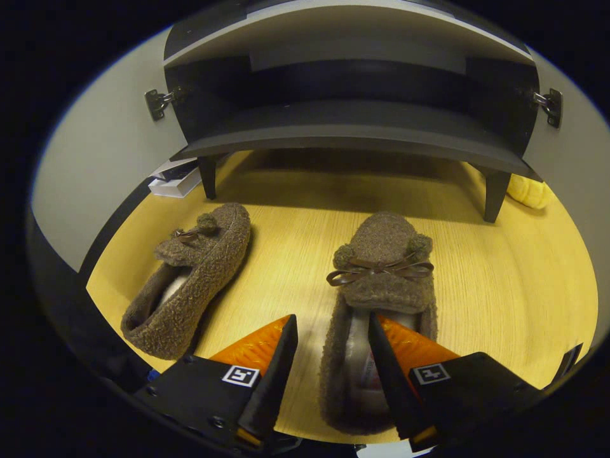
**Question:** Check whether the distance from the camera to the spot at pixel (x=218, y=130) is below 400 millimetres. Format: JSON
**Answer:** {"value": true}

**Question:** Roughly how far is the spot at pixel (x=218, y=130) from the floor located at (x=495, y=287) in the actual scene, in millimeters? Format: JSON
**Answer:** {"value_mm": 456}

**Question:** Is the spot at pixel (x=459, y=259) nearer the camera than the spot at pixel (x=214, y=143), or is it the reverse? Format: JSON
**Answer:** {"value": "spot at pixel (x=459, y=259)"}

**Question:** From this vantage point, how far off is the floor located at (x=495, y=287), in millimeters? Format: JSON
**Answer:** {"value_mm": 146}

**Question:** depth of the cabinet located at (x=356, y=136)
(in millimeters) Format: JSON
**Answer:** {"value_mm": 168}

